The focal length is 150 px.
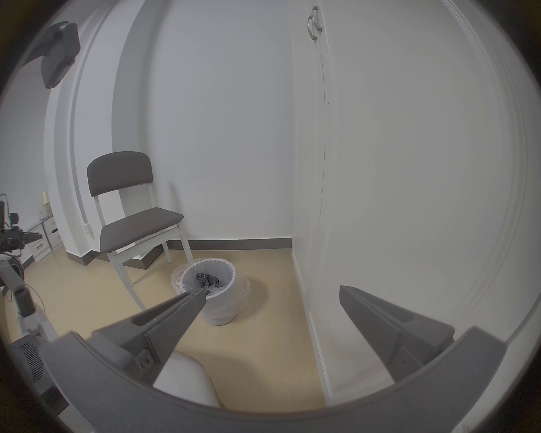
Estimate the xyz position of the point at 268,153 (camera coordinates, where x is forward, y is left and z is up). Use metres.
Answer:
(0.869, 0.009, 0.399)

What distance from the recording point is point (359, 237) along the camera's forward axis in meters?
0.22

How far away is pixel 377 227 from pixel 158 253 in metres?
1.37

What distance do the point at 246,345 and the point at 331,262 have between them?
0.50 metres

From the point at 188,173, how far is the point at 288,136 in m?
0.70

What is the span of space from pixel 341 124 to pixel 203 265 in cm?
71.0

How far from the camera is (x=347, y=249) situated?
257 mm

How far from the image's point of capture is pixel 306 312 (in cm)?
54.6

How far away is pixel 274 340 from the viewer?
49.7 cm

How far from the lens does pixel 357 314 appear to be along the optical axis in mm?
67

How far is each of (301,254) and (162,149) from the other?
3.633ft

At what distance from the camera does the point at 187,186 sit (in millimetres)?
922

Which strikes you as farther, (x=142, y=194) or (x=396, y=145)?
(x=142, y=194)

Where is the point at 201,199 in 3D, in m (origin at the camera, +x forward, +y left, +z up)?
(0.962, 0.481, 0.127)

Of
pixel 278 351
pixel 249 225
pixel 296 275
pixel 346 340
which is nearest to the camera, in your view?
pixel 346 340

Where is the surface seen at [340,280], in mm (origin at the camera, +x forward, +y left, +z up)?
(278, -150, -136)

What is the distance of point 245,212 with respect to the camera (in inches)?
39.83

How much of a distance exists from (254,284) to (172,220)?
558 millimetres

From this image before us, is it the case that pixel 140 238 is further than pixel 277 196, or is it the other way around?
pixel 277 196

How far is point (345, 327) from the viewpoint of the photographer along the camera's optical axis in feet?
0.78

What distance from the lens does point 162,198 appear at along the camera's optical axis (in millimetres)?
941

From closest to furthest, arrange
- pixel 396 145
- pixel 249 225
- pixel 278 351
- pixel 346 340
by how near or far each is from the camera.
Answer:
pixel 396 145 < pixel 346 340 < pixel 278 351 < pixel 249 225
